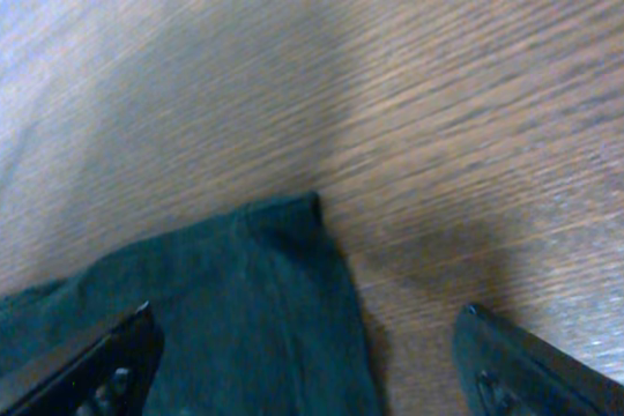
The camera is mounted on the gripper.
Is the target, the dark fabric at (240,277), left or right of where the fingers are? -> The dark fabric at (240,277)? left.
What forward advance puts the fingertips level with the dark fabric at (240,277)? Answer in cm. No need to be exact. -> The dark fabric at (240,277) is 3 centimetres ahead.
